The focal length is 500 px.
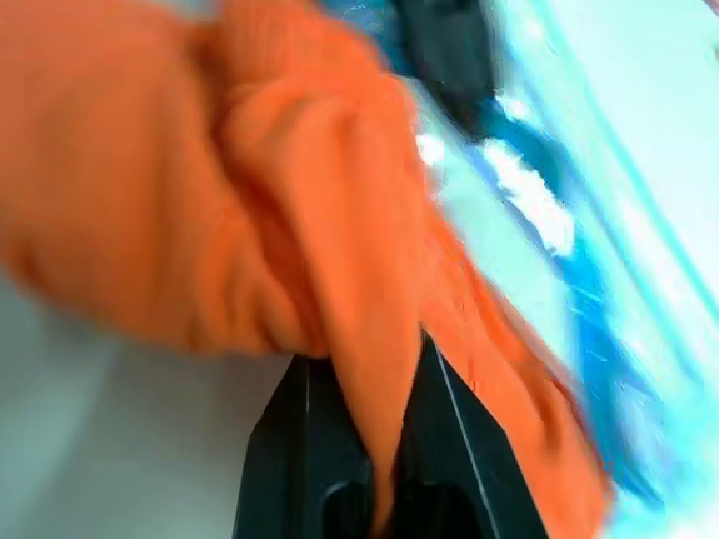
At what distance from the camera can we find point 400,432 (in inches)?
2.44

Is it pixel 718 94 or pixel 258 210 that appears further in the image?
pixel 718 94

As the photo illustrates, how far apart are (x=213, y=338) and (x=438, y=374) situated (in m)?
0.032

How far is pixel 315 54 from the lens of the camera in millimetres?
97

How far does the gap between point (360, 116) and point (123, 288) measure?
4.6 cm

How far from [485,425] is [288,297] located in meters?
0.031

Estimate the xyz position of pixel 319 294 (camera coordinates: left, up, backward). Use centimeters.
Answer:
(0.5, -0.3, -6.3)

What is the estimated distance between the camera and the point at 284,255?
67 mm

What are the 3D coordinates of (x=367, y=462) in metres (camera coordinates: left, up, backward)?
(-0.001, -0.023, -0.059)

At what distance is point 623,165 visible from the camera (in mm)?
313

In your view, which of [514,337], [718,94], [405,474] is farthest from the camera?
[718,94]

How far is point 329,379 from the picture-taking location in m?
0.064

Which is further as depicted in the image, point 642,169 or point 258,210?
point 642,169

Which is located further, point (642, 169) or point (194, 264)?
point (642, 169)

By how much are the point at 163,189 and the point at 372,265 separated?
34 mm

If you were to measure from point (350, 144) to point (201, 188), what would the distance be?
23 mm

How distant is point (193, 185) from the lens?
7.2cm

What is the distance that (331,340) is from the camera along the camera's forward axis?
63 mm

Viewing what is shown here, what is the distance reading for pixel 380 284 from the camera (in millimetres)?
66

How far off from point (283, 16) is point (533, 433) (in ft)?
0.433

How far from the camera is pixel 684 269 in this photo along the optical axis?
0.971 feet

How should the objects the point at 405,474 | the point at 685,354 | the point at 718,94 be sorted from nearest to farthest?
1. the point at 405,474
2. the point at 685,354
3. the point at 718,94

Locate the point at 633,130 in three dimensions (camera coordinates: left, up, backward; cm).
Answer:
(-18.5, 9.4, -34.1)
